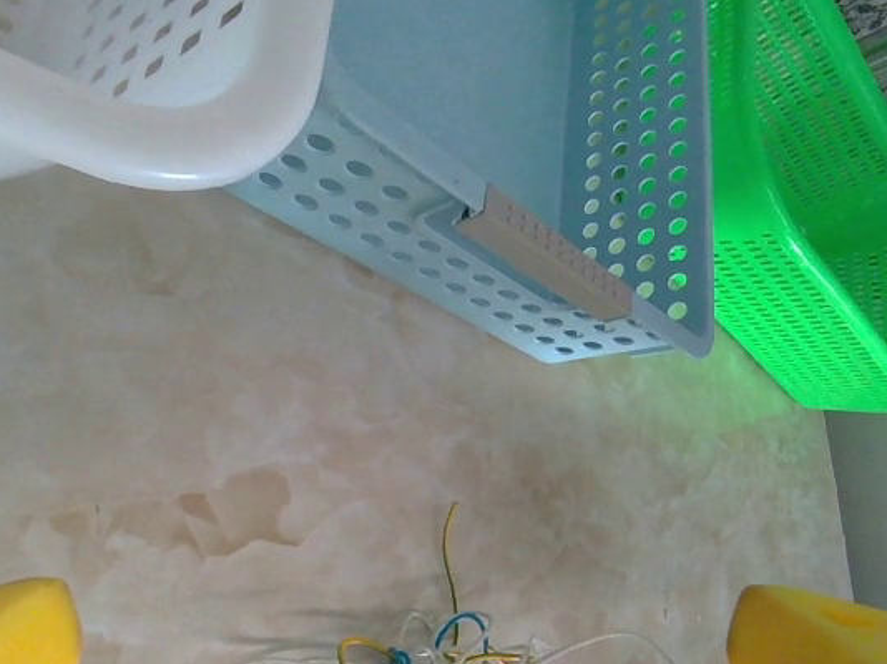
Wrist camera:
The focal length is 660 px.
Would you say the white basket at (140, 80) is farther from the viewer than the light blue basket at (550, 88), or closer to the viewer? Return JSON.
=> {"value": "closer"}
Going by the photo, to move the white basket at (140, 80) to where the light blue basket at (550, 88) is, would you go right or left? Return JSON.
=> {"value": "right"}
